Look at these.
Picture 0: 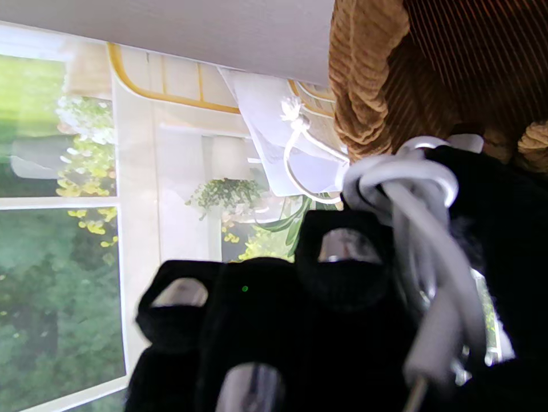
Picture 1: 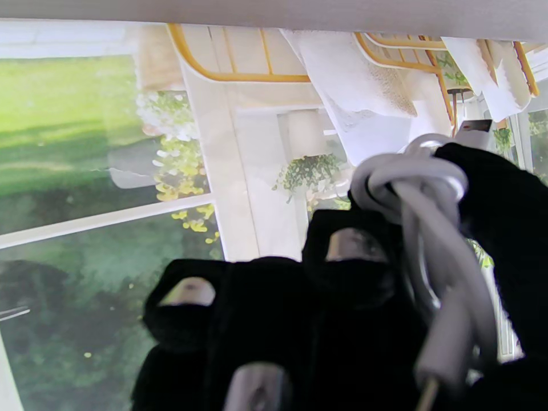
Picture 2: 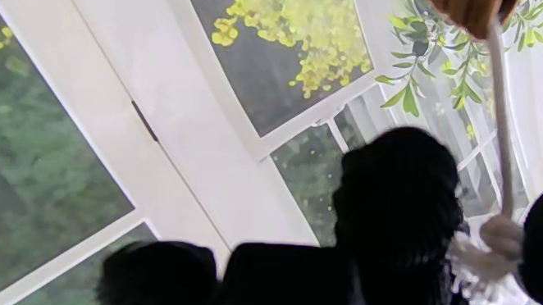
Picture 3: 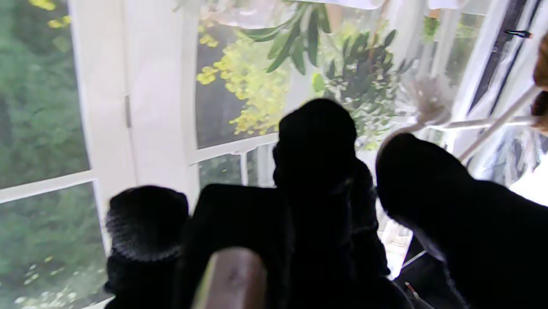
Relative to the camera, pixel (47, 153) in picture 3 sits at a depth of 0.332 m.
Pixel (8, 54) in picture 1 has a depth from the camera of 0.328 m.
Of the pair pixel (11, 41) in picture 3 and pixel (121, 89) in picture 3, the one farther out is pixel (121, 89) in picture 3.
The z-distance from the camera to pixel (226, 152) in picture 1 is 0.405 m.
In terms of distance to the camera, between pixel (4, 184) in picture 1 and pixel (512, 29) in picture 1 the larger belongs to pixel (512, 29) in picture 1.
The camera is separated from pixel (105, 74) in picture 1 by 0.356 m.
